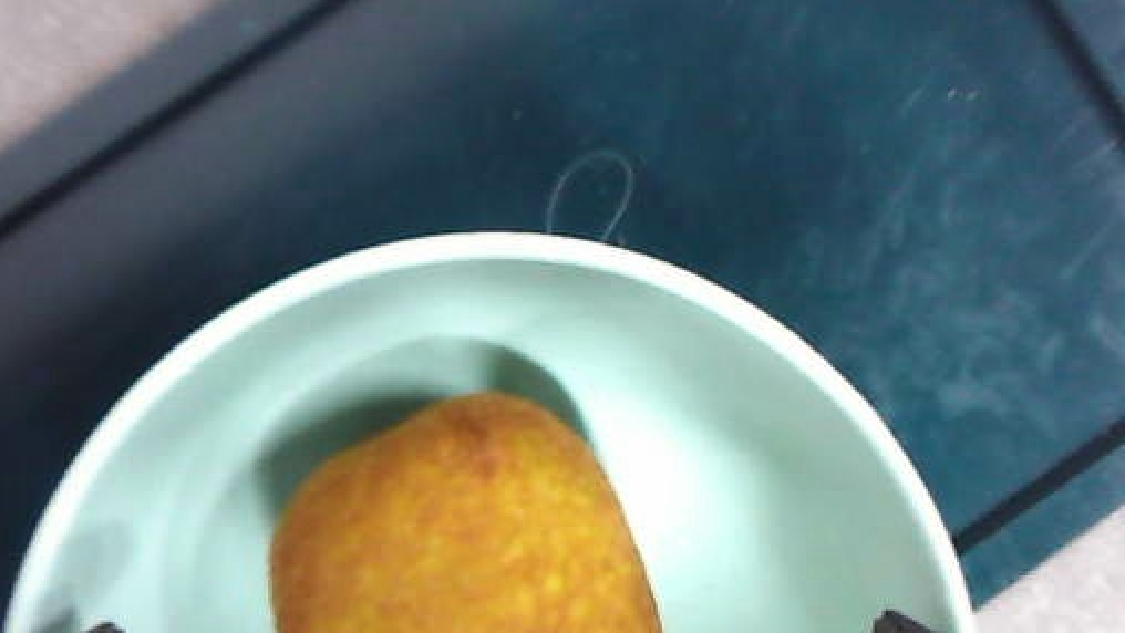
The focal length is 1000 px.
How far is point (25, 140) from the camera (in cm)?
17.8
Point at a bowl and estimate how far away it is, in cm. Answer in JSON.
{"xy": [785, 523], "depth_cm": 16.7}
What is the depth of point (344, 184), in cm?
18.1
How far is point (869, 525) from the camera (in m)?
0.143
